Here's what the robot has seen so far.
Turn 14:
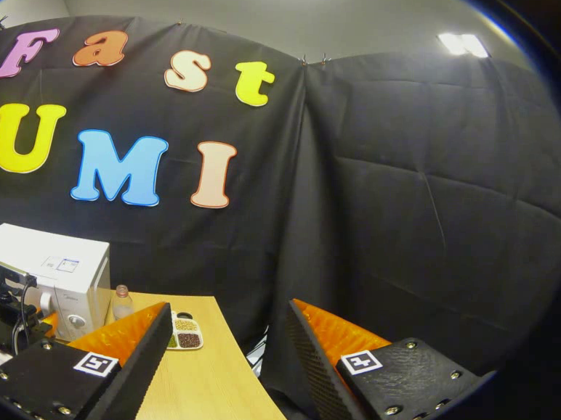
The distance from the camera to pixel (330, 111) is eighty-seven centimetres.
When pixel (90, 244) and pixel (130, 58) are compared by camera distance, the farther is pixel (130, 58).
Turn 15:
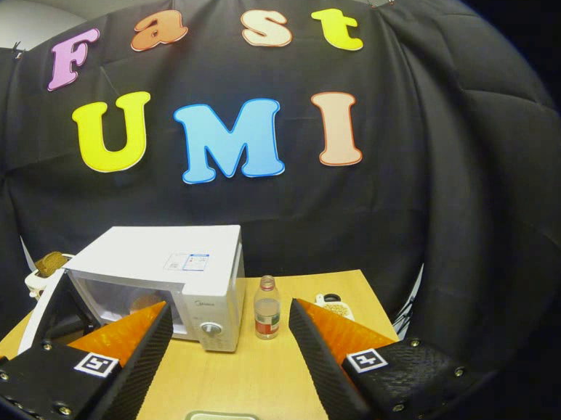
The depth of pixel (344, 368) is seven centimetres.
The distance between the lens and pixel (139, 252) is forty-six centimetres.
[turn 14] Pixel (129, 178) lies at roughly seventy-two centimetres from the camera.
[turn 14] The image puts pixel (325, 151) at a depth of eighty-seven centimetres.
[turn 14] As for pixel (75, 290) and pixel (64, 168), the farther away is pixel (64, 168).
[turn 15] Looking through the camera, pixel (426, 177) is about eighty-two centimetres away.
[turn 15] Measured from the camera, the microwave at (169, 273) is thirty-nine centimetres away.
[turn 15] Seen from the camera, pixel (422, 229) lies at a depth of eighty-eight centimetres.
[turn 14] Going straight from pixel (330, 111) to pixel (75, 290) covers one hundred six centimetres.
